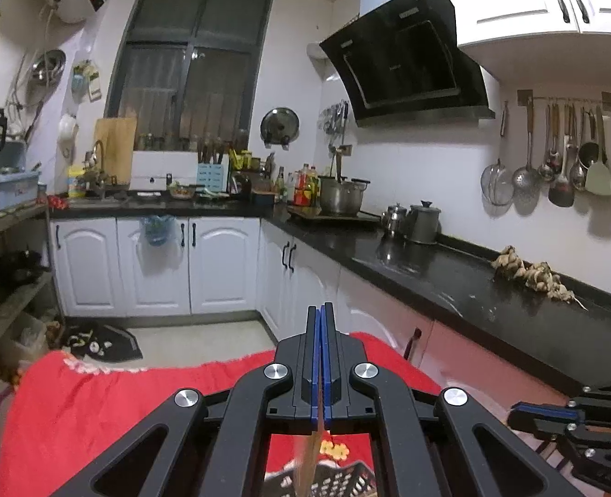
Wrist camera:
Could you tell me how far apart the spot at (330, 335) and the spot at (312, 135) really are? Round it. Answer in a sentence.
The distance separating the spot at (330, 335) and the spot at (312, 135) is roughly 224cm.
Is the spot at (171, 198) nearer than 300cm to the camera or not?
Yep.
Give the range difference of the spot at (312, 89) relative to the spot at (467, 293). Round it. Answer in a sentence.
Depth-wise, the spot at (312, 89) exceeds the spot at (467, 293) by 146cm.
